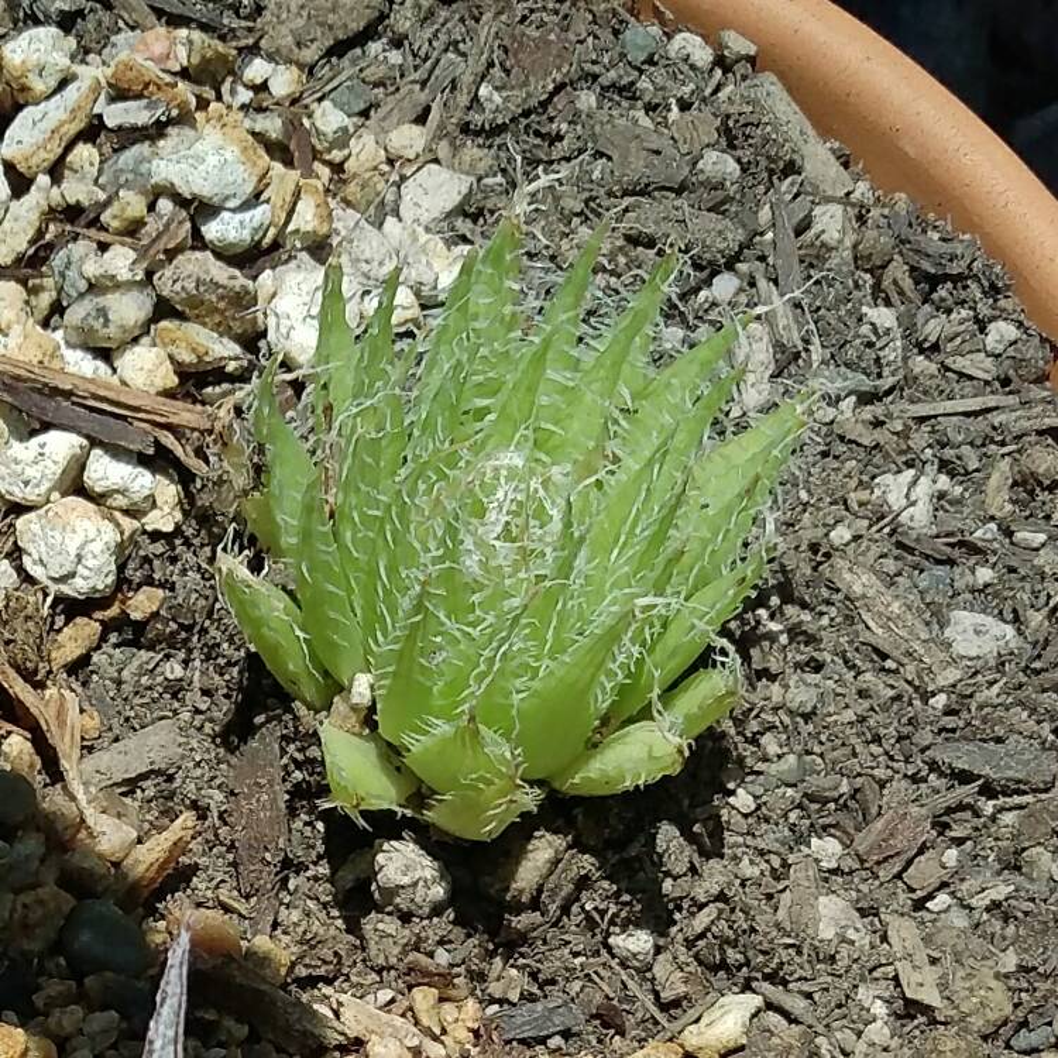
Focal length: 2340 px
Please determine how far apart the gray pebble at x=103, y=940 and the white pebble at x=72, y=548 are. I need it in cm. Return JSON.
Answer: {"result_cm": 3.7}
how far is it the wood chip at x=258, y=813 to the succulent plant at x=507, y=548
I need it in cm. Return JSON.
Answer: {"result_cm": 3.7}
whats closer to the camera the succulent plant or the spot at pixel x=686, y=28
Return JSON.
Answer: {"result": "succulent plant"}
